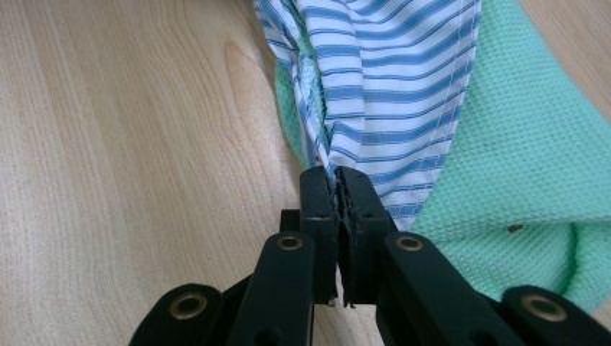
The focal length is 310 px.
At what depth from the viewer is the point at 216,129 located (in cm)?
13.1

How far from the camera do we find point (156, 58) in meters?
0.138

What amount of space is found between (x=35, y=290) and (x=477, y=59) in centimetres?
18.8

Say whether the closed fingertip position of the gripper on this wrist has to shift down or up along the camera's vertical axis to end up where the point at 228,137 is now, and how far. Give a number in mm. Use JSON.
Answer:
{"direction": "up", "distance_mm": 23}

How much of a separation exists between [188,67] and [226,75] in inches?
0.69

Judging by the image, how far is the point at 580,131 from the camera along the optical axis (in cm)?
12.9

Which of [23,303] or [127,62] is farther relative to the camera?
[127,62]

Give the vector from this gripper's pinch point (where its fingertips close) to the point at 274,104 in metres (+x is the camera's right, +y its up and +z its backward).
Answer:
(-0.022, 0.038, -0.024)

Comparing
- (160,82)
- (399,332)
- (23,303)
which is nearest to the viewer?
(399,332)

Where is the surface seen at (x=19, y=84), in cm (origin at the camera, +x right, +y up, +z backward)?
(-11.7, 3.7, -12.8)

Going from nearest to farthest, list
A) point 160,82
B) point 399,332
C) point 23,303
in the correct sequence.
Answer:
point 399,332, point 23,303, point 160,82

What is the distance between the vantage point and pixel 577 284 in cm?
12.1

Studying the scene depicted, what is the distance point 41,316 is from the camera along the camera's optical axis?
105 millimetres

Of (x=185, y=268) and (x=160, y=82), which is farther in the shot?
(x=160, y=82)

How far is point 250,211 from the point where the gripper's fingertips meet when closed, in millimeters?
32

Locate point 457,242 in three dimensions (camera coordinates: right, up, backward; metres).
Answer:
(0.055, -0.025, -0.112)

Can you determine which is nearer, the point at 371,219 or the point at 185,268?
the point at 371,219

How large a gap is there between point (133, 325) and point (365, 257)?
87 millimetres

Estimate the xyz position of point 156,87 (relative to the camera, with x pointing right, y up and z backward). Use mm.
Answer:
(-63, 37, -134)

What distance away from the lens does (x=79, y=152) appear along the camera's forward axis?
122mm

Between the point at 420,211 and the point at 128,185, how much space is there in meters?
0.107

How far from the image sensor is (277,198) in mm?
124

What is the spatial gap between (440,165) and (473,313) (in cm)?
5.9

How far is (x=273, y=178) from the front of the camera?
0.127 meters

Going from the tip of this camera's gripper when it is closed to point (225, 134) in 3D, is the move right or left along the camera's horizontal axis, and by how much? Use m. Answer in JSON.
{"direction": "left", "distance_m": 0.042}

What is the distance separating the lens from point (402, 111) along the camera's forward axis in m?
0.114

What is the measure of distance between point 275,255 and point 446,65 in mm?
96
